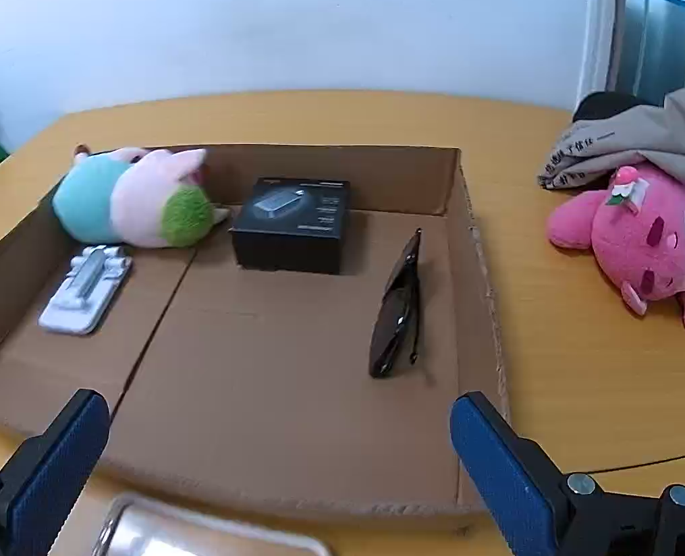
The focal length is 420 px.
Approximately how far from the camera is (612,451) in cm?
25.0

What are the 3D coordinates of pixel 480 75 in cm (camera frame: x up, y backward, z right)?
(42.7, -78.5, 31.2)

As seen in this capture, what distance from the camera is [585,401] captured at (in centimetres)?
28.6

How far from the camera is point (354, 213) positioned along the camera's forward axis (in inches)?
18.03

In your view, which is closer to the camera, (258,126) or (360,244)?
(360,244)

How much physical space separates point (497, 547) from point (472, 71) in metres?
0.851

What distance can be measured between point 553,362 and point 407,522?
7.86 inches

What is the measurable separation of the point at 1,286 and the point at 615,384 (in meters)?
0.579

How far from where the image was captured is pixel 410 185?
434 millimetres

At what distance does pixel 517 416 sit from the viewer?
28.1cm

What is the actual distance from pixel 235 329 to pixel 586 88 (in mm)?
905

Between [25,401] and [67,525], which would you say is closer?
[67,525]

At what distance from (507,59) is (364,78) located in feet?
1.050

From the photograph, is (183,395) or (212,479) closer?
(212,479)

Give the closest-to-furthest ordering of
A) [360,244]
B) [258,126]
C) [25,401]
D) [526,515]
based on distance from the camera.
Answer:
[526,515] → [25,401] → [360,244] → [258,126]

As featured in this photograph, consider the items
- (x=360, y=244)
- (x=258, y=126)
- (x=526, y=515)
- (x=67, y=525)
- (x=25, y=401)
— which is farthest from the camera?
(x=258, y=126)

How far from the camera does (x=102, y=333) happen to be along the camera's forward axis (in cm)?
32.4

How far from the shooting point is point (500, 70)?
2.527 ft

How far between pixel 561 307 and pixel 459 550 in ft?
0.807

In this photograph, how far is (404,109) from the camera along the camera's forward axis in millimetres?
739

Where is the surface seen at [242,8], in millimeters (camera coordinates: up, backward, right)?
(562, -712, -188)

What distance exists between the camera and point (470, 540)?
0.707 ft

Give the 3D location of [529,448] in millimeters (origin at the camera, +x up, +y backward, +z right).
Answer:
(-38, -83, 44)
